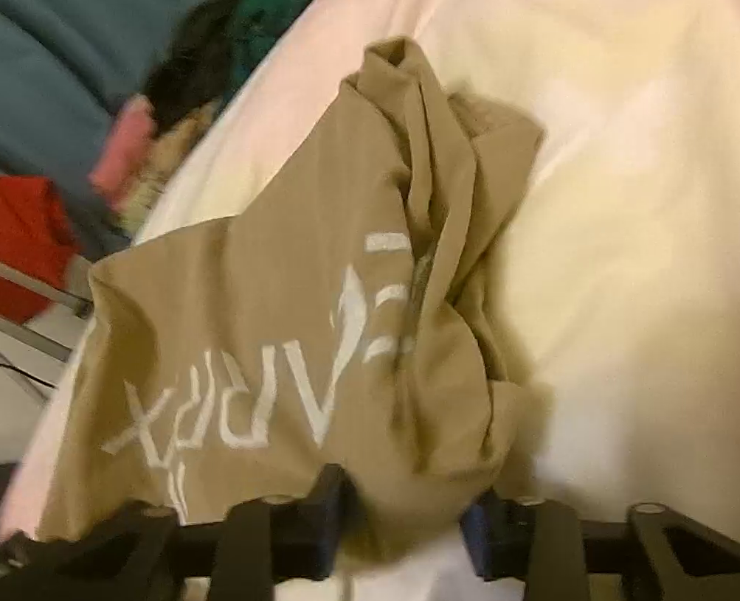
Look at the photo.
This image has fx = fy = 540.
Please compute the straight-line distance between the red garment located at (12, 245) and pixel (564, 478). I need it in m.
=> 1.200 m
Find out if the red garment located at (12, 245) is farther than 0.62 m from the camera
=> yep
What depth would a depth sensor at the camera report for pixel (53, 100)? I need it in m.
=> 1.115 m
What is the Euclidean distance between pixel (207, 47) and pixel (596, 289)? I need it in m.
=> 1.095 m
